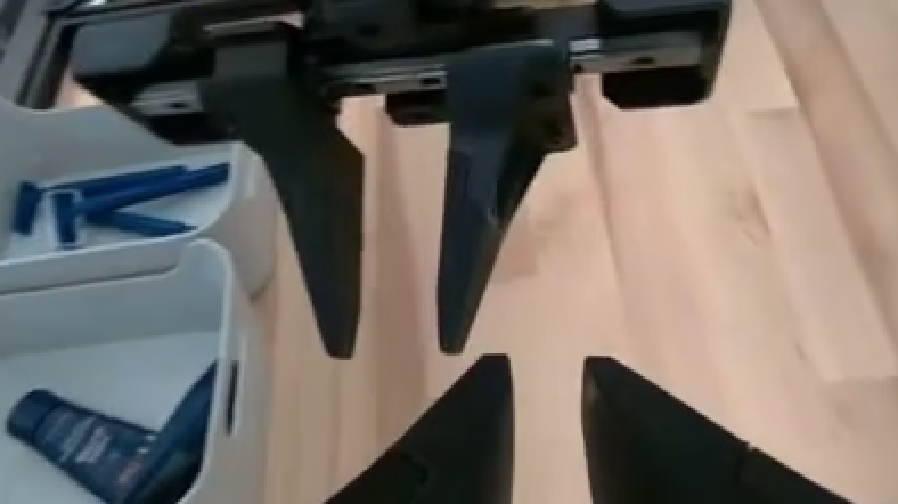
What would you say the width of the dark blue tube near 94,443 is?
I'd estimate 32 mm.
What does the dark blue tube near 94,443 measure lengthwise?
Approximately 77 mm.
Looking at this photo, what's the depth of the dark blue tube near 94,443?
375 mm from the camera.
